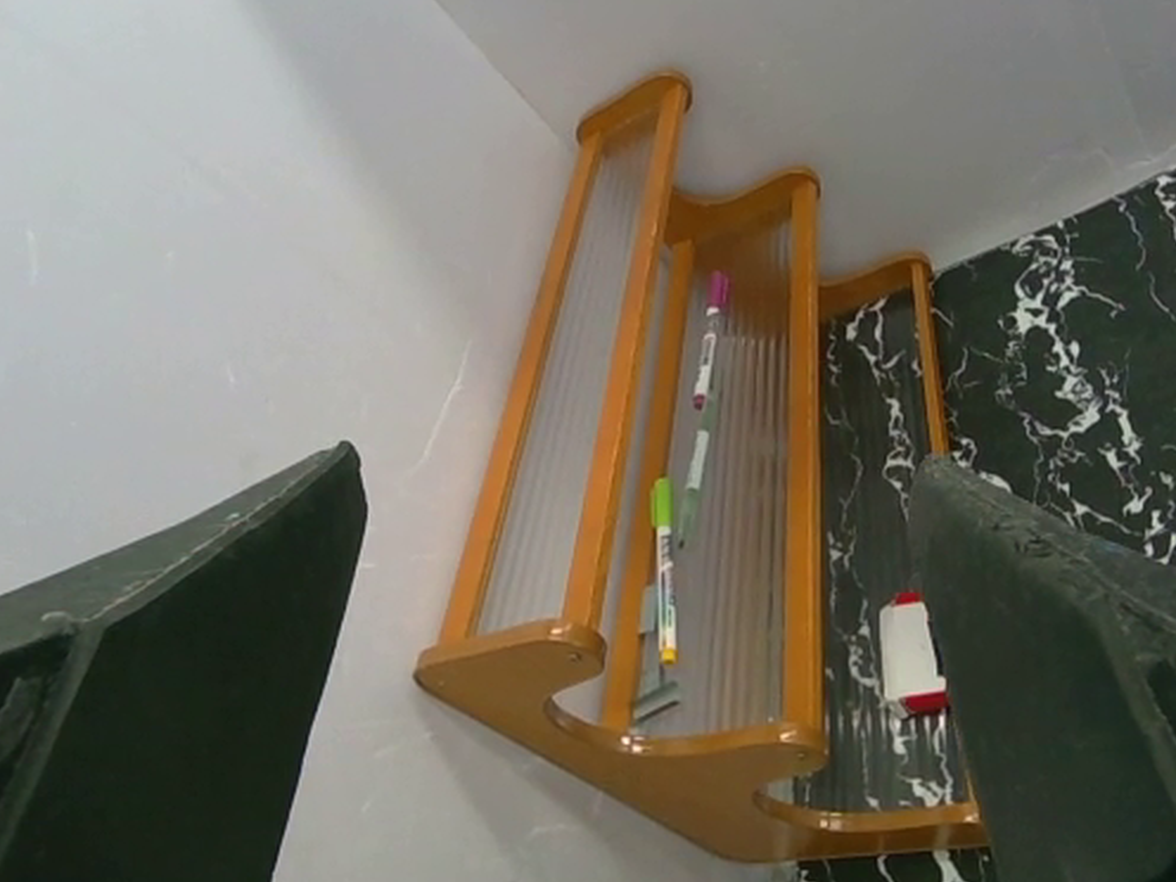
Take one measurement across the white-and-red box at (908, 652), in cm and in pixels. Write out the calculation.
Physical span ≈ 8.0 cm
Endpoints: (900, 593), (917, 713)
Span in the image = sqrt((917 - 900)^2 + (713 - 593)^2) = 121 px
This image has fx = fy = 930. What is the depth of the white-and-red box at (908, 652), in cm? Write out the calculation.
Depth = focal length * physical span / span in the image = 930 * 8.0 / 121 = 61.5 cm
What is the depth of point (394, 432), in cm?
51.2
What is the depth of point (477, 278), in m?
0.625
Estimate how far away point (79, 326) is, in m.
0.386
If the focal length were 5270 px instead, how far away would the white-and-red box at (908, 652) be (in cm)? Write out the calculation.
Depth = focal length * physical span / span in the image = 5270 * 8.0 / 121 = 348.4 cm
